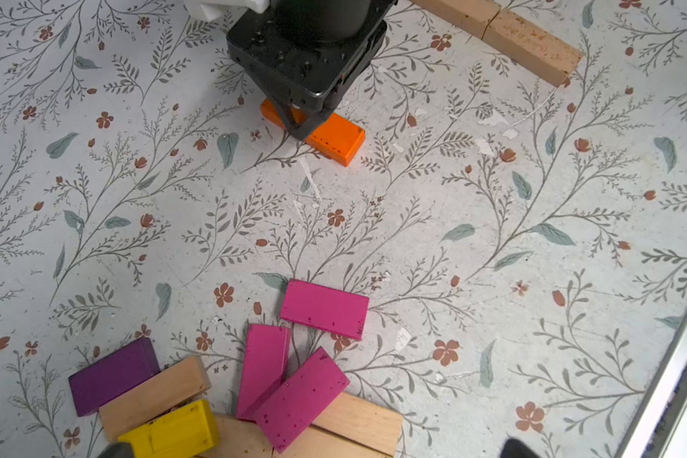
Does the purple block at (129, 367) measure wider than 4 centimetres across? (yes/no)
no

Next: overall length of the purple block at (129, 367). In centimetres, please.
6.3 centimetres

